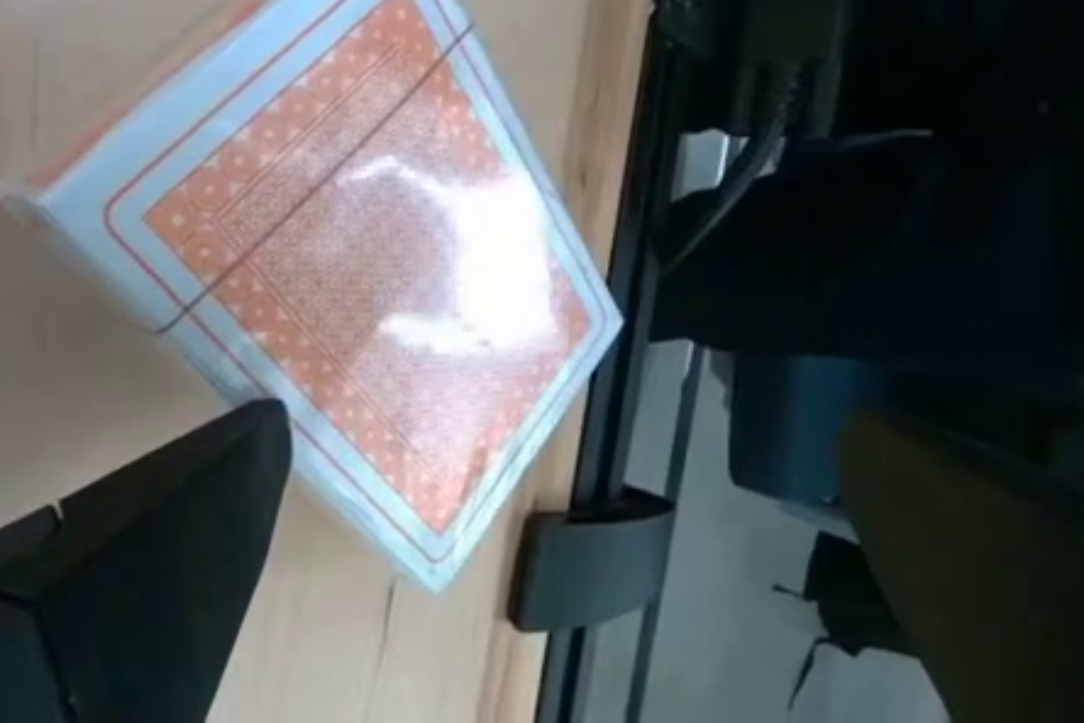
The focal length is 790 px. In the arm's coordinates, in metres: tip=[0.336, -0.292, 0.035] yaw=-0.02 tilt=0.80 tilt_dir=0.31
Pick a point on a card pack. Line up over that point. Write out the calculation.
Card pack: at (330, 245)
Spot straight below the gripper: (406, 386)
Offset right in the picture ≈ -0.015 m
Offset up in the picture ≈ 0.025 m
Picture right, in the arm's axes = (cos(yaw), sin(yaw)) = (cos(-0.02), sin(-0.02)) = (1.000, -0.020)
Picture up, in the arm's axes = (-sin(yaw), cos(yaw)) = (0.020, 1.000)
Move = offset right × picture right + offset up × picture up = -0.015 × (1.000, -0.020) + 0.025 × (0.020, 1.000) = (-0.014, 0.025) m
New position = tip + move = (0.336, -0.292) + (-0.014, 0.025) = (0.322, -0.267) m
Length of the move = √((-0.014)² + 0.025²) = 0.029 m
Lined up before the move (within 0.02 m)? 0.029 ≥ 0.02, so no
